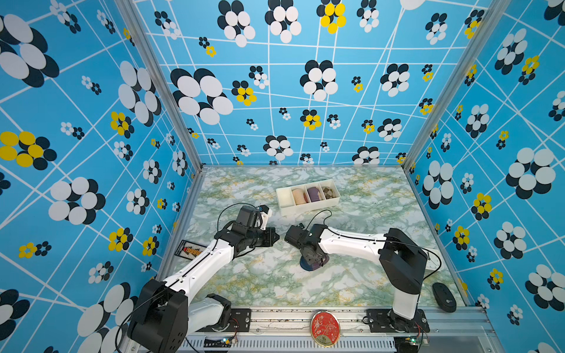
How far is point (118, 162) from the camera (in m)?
0.700
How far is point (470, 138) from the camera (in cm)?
82.8
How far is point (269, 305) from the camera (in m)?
0.788
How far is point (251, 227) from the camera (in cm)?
68.5
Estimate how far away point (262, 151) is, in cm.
119.4
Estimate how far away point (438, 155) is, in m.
1.004
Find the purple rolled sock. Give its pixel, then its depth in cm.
(313, 191), 104.8 cm
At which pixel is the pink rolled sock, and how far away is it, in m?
(300, 198), 1.017 m
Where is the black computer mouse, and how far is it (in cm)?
(444, 297), 77.6 cm
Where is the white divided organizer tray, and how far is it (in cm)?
(297, 196), 102.2 cm
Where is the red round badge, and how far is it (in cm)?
(325, 328), 70.6 cm
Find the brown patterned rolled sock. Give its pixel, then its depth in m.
(327, 191), 1.048 m
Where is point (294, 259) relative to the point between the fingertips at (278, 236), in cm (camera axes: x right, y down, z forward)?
6.4, 10.5, 5.3
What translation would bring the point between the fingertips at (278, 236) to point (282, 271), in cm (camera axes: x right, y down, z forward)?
1.5, 14.4, 2.3
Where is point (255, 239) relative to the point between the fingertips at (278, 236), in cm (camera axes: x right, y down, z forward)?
-6.8, -2.1, -12.8
